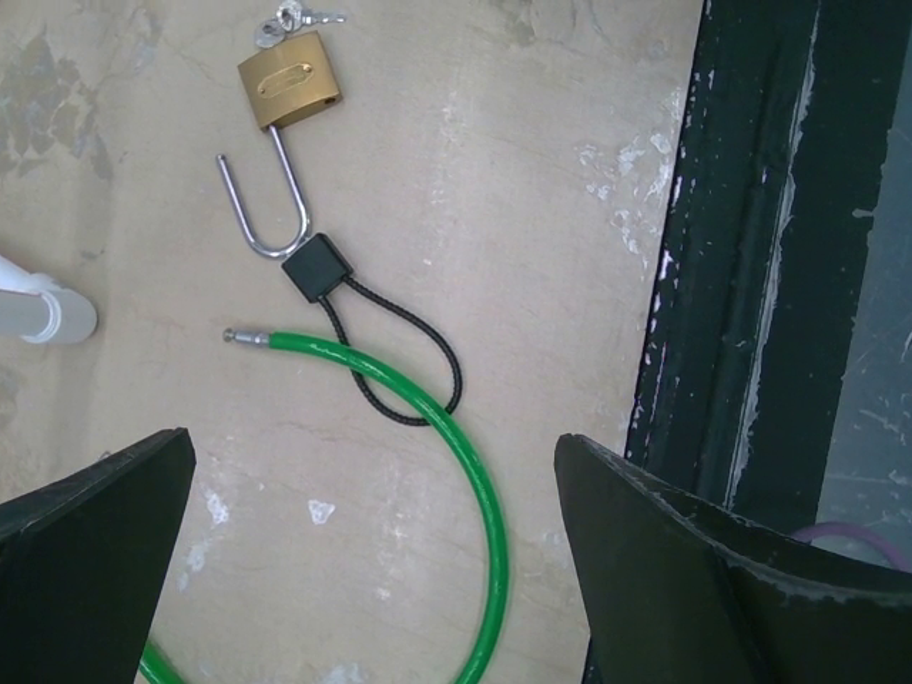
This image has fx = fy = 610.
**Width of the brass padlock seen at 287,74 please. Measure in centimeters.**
5 centimeters

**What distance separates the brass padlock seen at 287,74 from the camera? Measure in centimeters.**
38 centimeters

